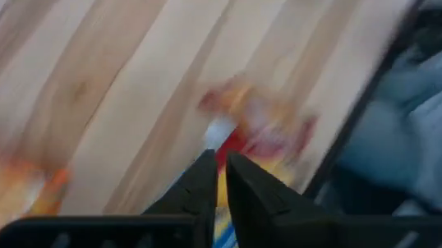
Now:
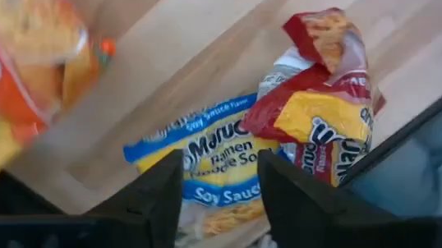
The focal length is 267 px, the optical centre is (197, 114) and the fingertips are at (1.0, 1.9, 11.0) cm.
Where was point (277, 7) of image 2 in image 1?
[195, 78]
